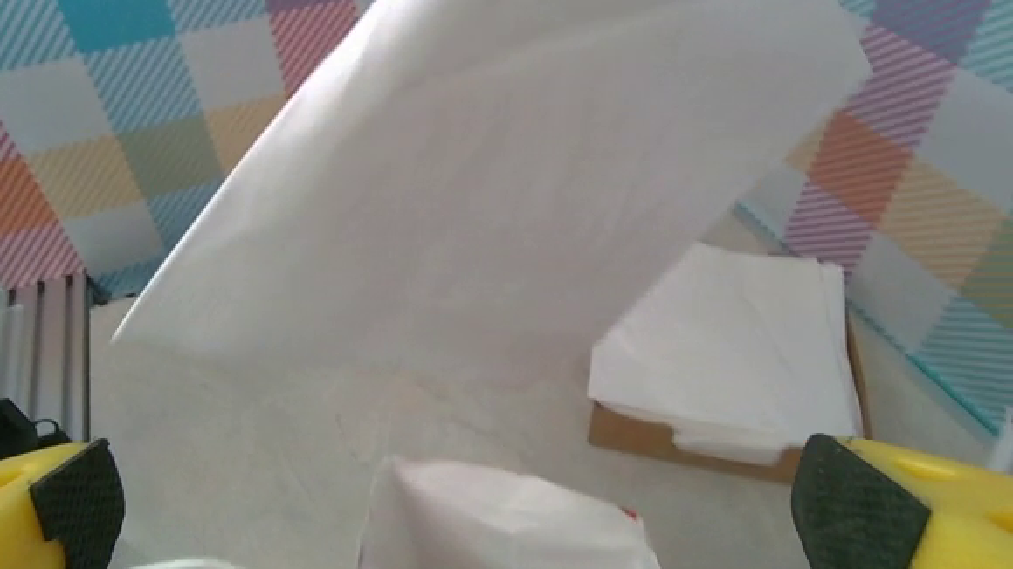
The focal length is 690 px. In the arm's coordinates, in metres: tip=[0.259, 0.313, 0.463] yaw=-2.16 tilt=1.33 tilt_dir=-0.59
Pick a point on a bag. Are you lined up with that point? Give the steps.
Bag: pixel (472, 548)
Spot straight below the gripper: below the picture
Offset right in the picture ≈ 0.008 m
Offset up in the picture ≈ 0.100 m
Picture right, in the arm's axes = (cos(yaw), sin(yaw)) = (cos(-2.16), sin(-2.16)) = (-0.556, -0.831)
Picture up, in the arm's axes = (-sin(yaw), cos(yaw)) = (0.831, -0.556)
Move = offset right × picture right + offset up × picture up = 0.008 × (-0.556, -0.831) + 0.100 × (0.831, -0.556) = (0.079, -0.062) m
New position = tip + move = (0.259, 0.313) + (0.079, -0.062) = (0.338, 0.251) m
Length of the move = √(0.079² + (-0.062)²) = 0.100 m
Lined up (within 0.02 m)? 0.100 ≥ 0.02, so no
